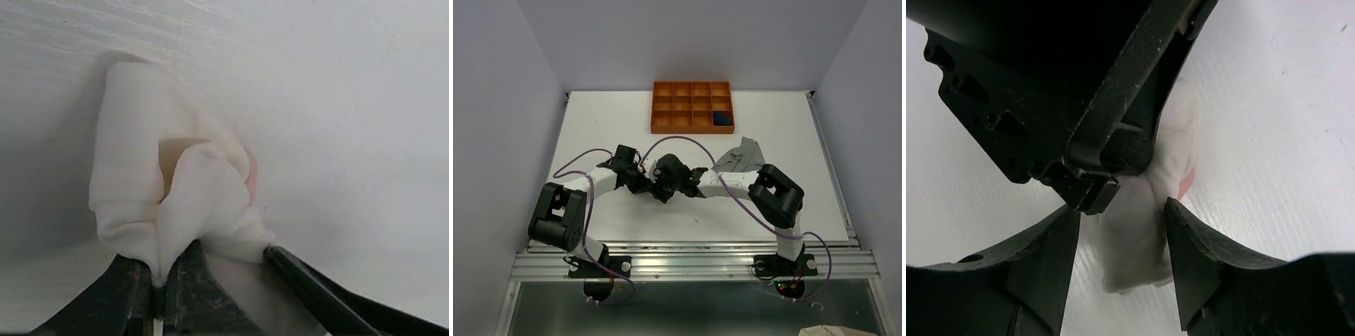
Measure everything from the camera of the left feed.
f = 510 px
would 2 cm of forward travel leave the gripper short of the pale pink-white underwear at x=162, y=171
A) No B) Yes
A
